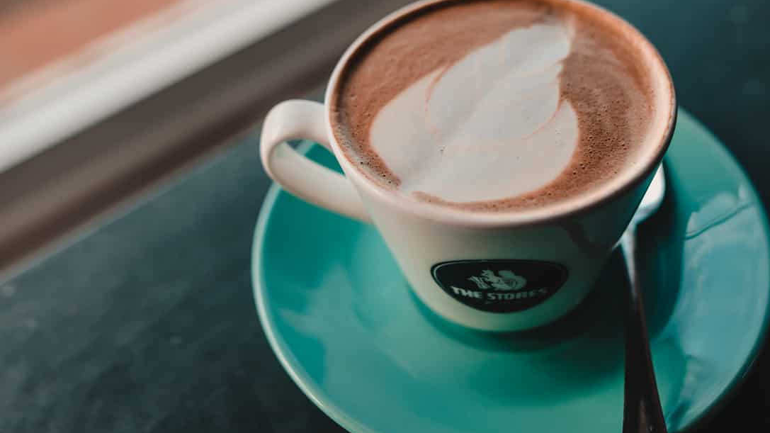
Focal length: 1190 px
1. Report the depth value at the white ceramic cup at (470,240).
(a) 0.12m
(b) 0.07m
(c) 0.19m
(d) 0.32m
d
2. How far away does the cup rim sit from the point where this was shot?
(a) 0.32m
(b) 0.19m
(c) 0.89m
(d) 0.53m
a
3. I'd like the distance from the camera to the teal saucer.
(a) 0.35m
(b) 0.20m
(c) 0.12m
a
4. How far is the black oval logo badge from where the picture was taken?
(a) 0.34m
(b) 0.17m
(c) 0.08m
a
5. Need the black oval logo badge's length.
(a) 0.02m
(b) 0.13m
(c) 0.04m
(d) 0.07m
c
